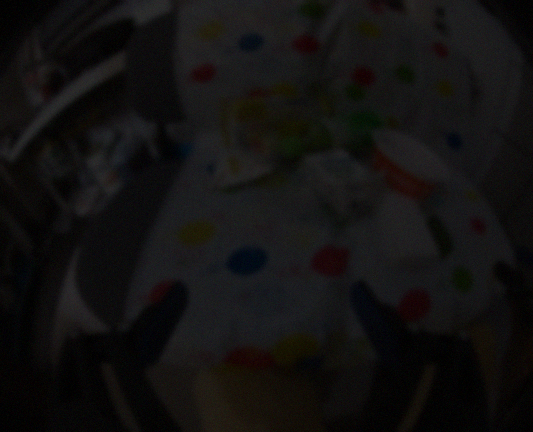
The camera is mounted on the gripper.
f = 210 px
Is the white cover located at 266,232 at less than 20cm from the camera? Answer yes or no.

no

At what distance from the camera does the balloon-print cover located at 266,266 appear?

about 22.2cm

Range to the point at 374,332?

about 7.6cm

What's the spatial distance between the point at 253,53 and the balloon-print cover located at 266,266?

about 34.2cm

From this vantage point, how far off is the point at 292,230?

about 24.8cm

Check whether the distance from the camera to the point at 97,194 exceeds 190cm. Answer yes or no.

no

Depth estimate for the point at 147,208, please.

about 29.9cm

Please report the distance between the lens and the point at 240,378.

about 17.7cm

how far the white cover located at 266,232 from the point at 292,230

about 3.1cm

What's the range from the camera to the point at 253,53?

about 25.7cm

